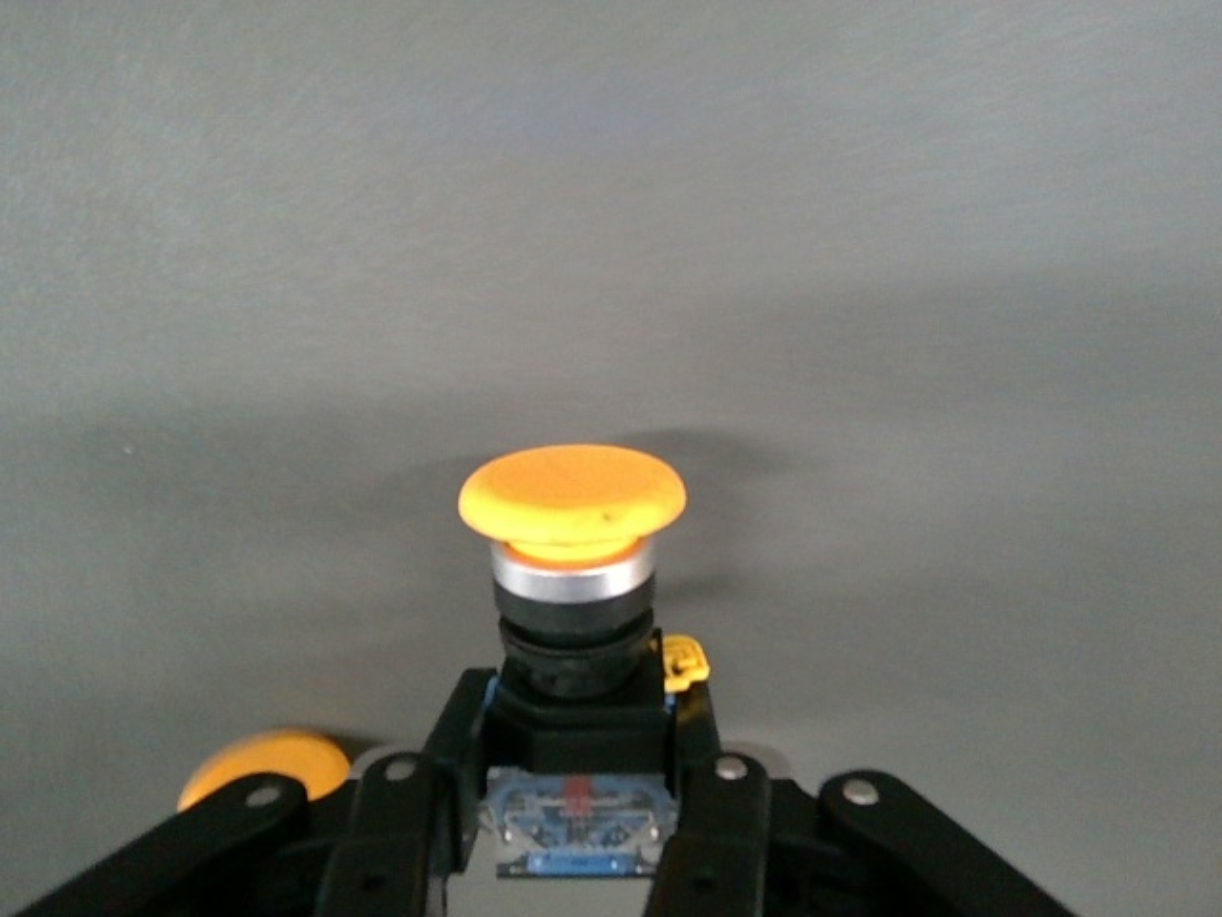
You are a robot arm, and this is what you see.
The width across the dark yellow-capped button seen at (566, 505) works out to 42 millimeters.
